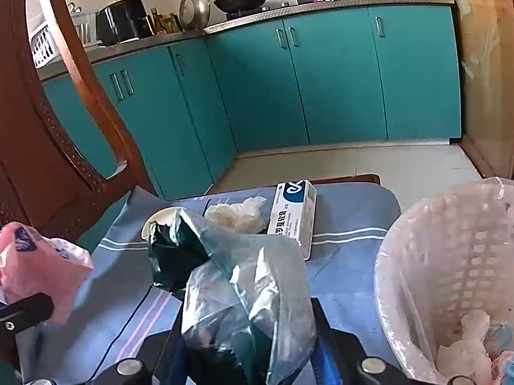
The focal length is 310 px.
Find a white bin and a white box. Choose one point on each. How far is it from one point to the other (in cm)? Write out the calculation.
White bin: pixel (511, 281), depth ≈ 28.6 cm
White box: pixel (296, 212), depth ≈ 35.8 cm
Offset in the image plane ≈ 28.5 cm
Depth offset = 35.8 − 28.6 = 7.2 cm
Straight-line distance = √(offset in the image plane² + depth offset²) = √(28.5² + 7.2²) = 29.4 cm
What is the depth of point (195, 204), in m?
0.502
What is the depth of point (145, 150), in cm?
104.7
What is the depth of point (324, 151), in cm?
160.6
